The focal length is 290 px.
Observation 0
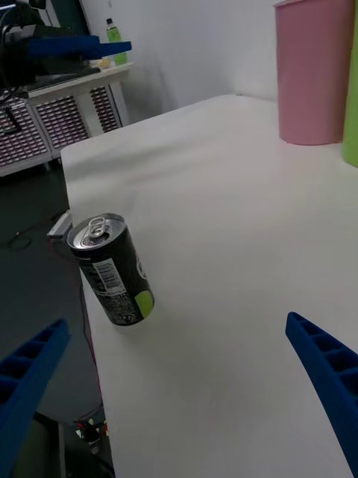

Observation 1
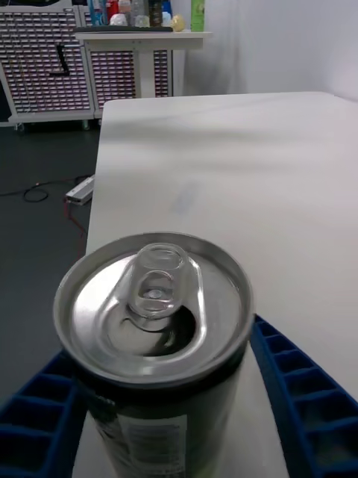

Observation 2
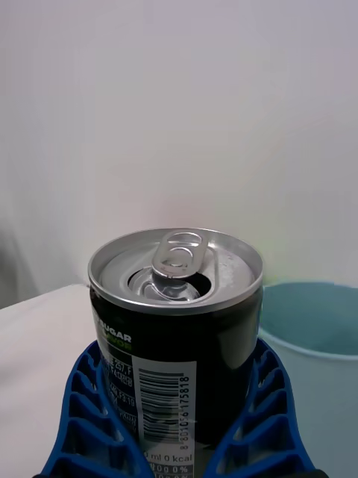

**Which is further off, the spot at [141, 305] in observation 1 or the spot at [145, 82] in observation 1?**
As for the spot at [141, 305] in observation 1 and the spot at [145, 82] in observation 1, the farther away is the spot at [145, 82] in observation 1.

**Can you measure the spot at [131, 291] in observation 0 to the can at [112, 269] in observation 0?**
The actual distance between the spot at [131, 291] in observation 0 and the can at [112, 269] in observation 0 is close to 3.3 cm.

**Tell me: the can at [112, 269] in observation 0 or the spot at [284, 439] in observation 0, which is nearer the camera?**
The can at [112, 269] in observation 0 and the spot at [284, 439] in observation 0 differ in depth, and the closer of them is the spot at [284, 439] in observation 0.

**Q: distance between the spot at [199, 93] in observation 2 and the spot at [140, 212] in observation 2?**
The straight-line distance between the spot at [199, 93] in observation 2 and the spot at [140, 212] in observation 2 is 31.0 cm.

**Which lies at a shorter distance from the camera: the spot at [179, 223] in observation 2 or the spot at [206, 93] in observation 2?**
Of the spot at [179, 223] in observation 2 and the spot at [206, 93] in observation 2, the lower depth value goes to the spot at [206, 93] in observation 2.

